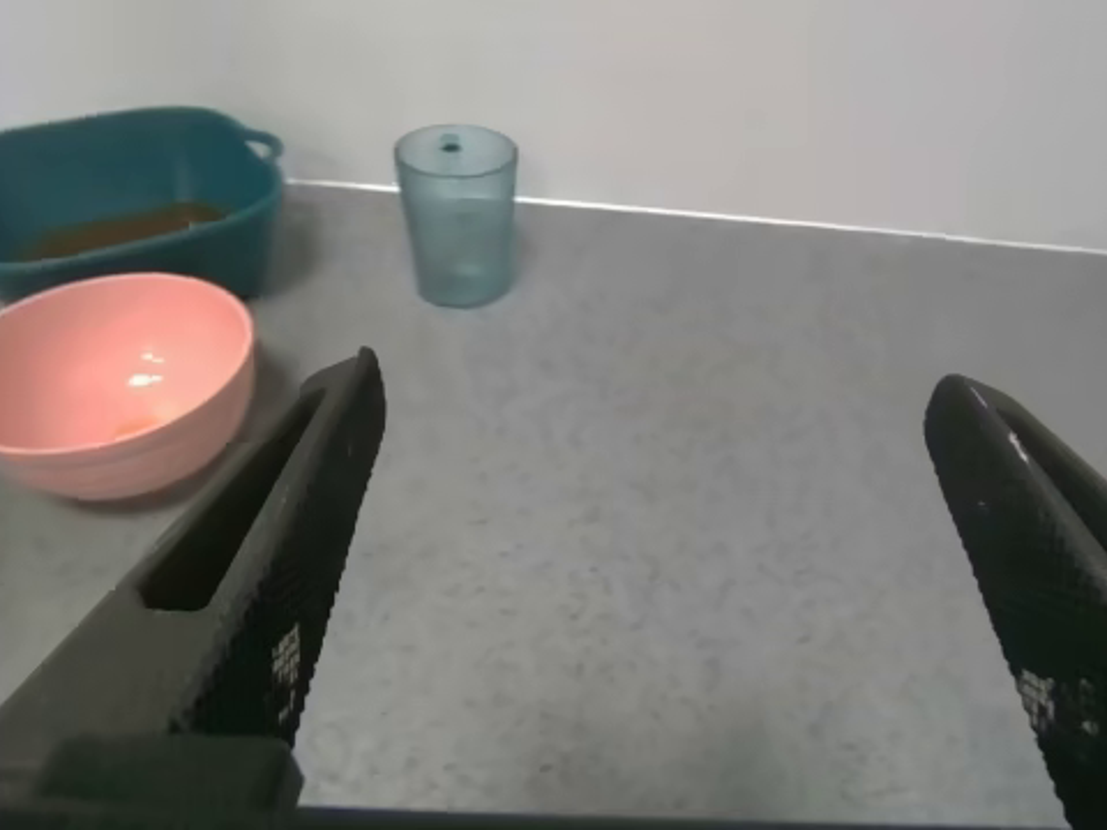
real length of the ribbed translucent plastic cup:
13.0cm
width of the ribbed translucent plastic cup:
7.2cm
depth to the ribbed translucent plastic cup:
54.9cm
